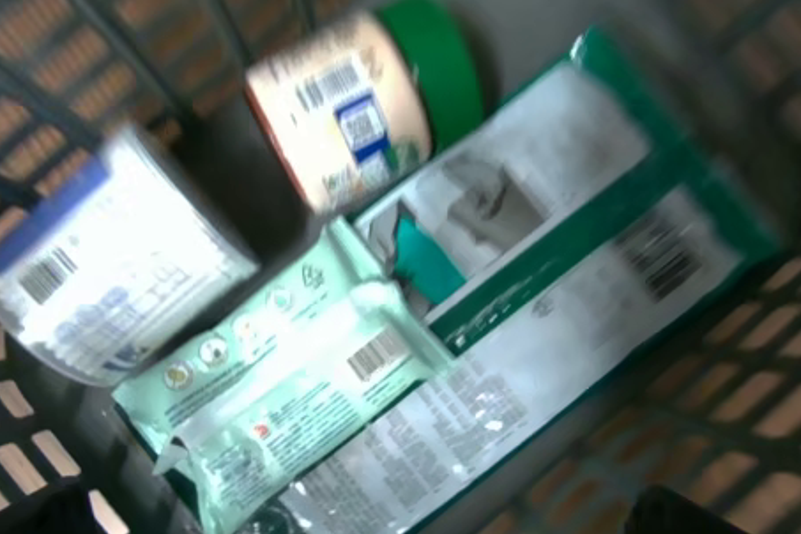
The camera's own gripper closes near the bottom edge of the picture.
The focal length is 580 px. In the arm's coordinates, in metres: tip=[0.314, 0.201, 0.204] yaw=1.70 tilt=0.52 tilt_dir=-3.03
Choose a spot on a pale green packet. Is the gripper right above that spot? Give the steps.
Pale green packet: at (336, 373)
Going straight down, the gripper lands at: (361, 413)
Gap right in the image ≈ -0.011 m
Gap up in the image ≈ 0.018 m
Image right, in the arm's axes = (cos(yaw), sin(yaw)) = (cos(1.70), sin(1.70)) = (-0.129, 0.992)
Image up, in the arm's axes = (-sin(yaw), cos(yaw)) = (-0.992, -0.129)
Move = gap right × image right + gap up × image up = -0.011 × (-0.129, 0.992) + 0.018 × (-0.992, -0.129) = (-0.016, -0.013) m
Target = tip + move = (0.314, 0.201) + (-0.016, -0.013) = (0.298, 0.188) m
Length of the move = √((-0.016)² + (-0.013)²) = 0.021 m
Lined up (within 0.02 m)? 0.021 ≥ 0.02, so no
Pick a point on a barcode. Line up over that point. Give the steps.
Barcode: at (658, 255)
Going straight down, the gripper lands at: (361, 413)
Gap right in the image ≈ 0.139 m
Gap up in the image ≈ 0.074 m
Image right, in the arm's axes = (cos(yaw), sin(yaw)) = (cos(1.70), sin(1.70)) = (-0.129, 0.992)
Image up, in the arm's axes = (-sin(yaw), cos(yaw)) = (-0.992, -0.129)
Move = gap right × image right + gap up × image up = 0.139 × (-0.129, 0.992) + 0.074 × (-0.992, -0.129) = (-0.091, 0.128) m
Target = tip + move = (0.314, 0.201) + (-0.091, 0.128) = (0.223, 0.329) m
Length of the move = √((-0.091)² + 0.128²) = 0.157 m
Lined up already (within 0.02 m)? 0.157 ≥ 0.02, so no
